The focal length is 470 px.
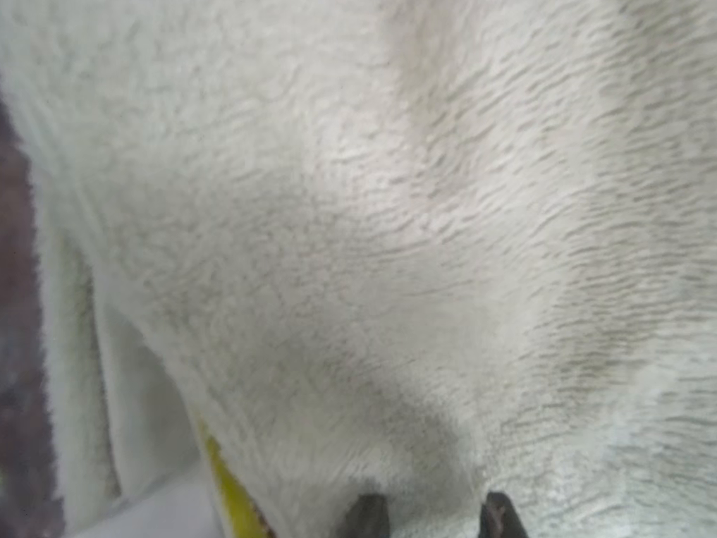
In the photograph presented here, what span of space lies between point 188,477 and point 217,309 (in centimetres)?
3.2

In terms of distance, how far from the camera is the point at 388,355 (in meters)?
0.095

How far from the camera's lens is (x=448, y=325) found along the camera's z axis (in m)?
0.094

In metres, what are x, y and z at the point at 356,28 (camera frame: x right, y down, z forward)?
(0.000, -0.042, 0.088)

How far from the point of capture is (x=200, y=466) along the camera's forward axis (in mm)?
100

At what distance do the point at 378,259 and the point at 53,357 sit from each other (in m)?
0.058

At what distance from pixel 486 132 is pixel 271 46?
4.2 centimetres

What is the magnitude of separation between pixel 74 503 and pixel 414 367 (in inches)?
2.51

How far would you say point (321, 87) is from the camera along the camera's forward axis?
3.49 inches

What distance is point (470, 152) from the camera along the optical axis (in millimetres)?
86

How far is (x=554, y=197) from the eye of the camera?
8.6 cm

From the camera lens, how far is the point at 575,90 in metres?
0.079

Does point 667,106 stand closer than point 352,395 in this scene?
Yes

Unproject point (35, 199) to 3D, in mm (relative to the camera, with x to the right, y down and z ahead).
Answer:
(-53, -11, 89)

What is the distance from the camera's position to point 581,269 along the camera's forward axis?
0.295 feet

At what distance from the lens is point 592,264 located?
0.291ft

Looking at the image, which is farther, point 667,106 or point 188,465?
point 188,465

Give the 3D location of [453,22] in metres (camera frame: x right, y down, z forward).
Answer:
(0.017, -0.042, 0.082)

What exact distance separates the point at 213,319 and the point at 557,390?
0.071 m

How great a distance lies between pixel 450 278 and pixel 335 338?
2.5 cm
